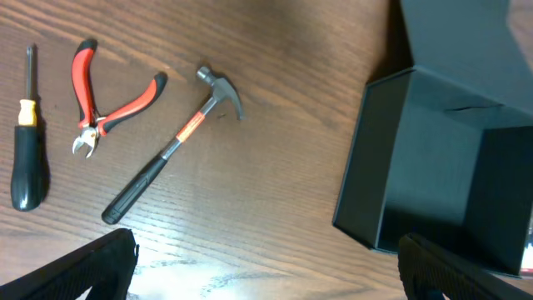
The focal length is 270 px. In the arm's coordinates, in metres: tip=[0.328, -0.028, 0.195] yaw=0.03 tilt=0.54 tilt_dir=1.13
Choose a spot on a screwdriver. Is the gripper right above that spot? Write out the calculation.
Screwdriver: pixel (30, 176)
Where the gripper would land: (216, 184)
Offset right in the image ≈ -0.165 m
Offset up in the image ≈ 0.011 m
Image right, in the arm's axes = (cos(yaw), sin(yaw)) = (cos(0.03), sin(0.03)) = (1.000, 0.030)
Image up, in the arm's axes = (-sin(yaw), cos(yaw)) = (-0.030, 1.000)
Move = offset right × image right + offset up × image up = -0.165 × (1.000, 0.030) + 0.011 × (-0.030, 1.000) = (-0.165, 0.006) m
Target = tip + move = (0.328, -0.028) + (-0.165, 0.006) = (0.163, -0.022) m
Length of the move = √((-0.165)² + 0.006²) = 0.165 m
Lined up (within 0.02 m)? 0.165 ≥ 0.02, so no
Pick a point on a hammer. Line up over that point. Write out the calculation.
Hammer: pixel (225, 92)
Where the gripper would land: (216, 184)
Offset right in the image ≈ 0.007 m
Offset up in the image ≈ 0.098 m
Image right, in the arm's axes = (cos(yaw), sin(yaw)) = (cos(0.03), sin(0.03)) = (1.000, 0.030)
Image up, in the arm's axes = (-sin(yaw), cos(yaw)) = (-0.030, 1.000)
Move = offset right × image right + offset up × image up = 0.007 × (1.000, 0.030) + 0.098 × (-0.030, 1.000) = (0.004, 0.098) m
Target = tip + move = (0.328, -0.028) + (0.004, 0.098) = (0.332, 0.070) m
Length of the move = √(0.004² + 0.098²) = 0.098 m
Lined up before the move (within 0.02 m)? 0.098 ≥ 0.02, so no
